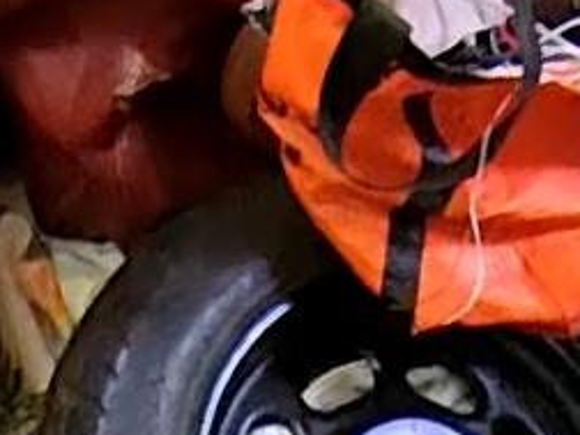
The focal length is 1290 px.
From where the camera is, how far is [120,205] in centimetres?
74.9

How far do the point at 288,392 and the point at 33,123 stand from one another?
0.739ft

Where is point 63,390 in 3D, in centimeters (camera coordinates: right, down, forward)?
(-10.9, 8.2, 62.8)

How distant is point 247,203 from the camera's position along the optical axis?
699 mm

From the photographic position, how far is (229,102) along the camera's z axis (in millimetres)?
674

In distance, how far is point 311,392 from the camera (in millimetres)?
702

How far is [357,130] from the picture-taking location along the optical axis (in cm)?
58.6

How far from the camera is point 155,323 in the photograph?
0.629m

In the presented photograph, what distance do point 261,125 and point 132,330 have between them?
12.8cm

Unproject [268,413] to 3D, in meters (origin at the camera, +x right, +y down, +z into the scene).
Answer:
(-0.011, 0.102, 0.686)

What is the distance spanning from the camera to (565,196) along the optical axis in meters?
0.660

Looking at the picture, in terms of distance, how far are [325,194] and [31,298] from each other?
202mm

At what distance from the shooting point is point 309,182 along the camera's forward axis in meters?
0.652

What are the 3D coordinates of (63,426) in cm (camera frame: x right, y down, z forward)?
(-10.6, 9.8, 61.4)

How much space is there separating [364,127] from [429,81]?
0.040 metres

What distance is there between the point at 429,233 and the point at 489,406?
16.1 centimetres

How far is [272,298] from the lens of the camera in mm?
673

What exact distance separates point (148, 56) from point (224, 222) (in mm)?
99
